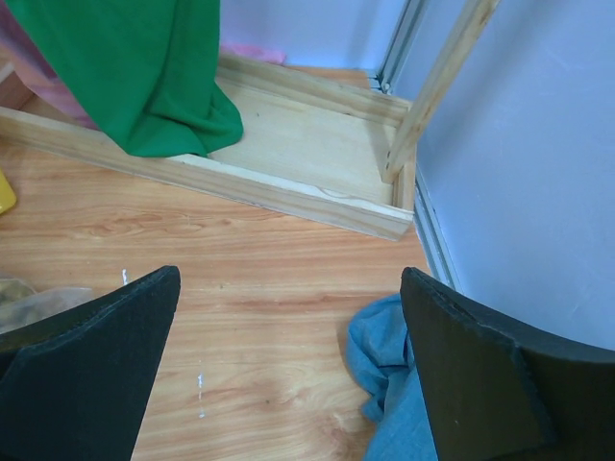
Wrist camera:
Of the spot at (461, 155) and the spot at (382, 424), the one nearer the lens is the spot at (382, 424).
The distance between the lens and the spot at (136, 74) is 409 mm.
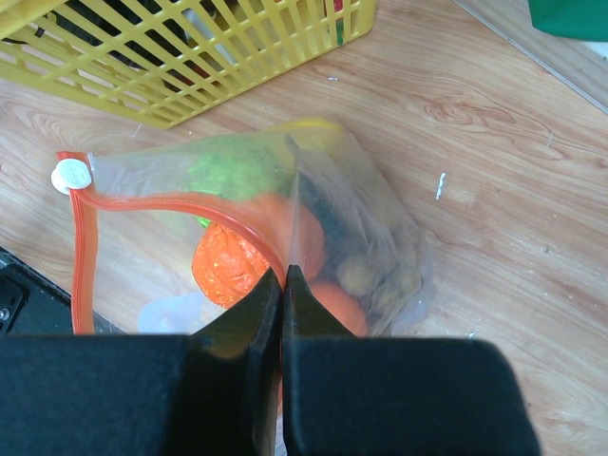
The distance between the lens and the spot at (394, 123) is 367 mm.
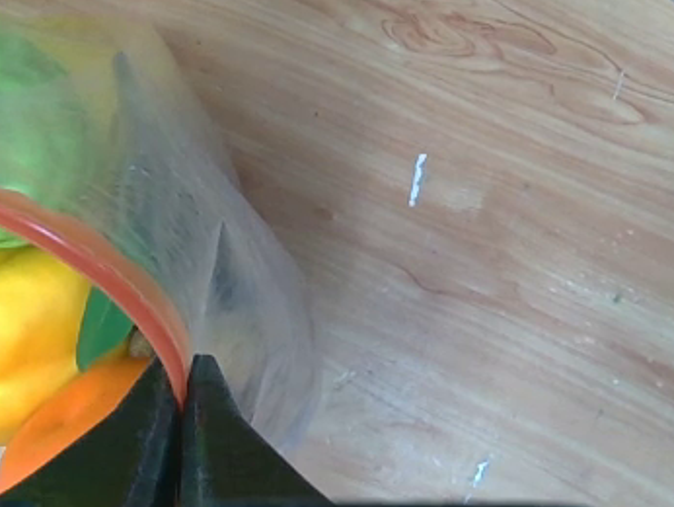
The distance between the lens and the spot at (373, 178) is 379 mm.
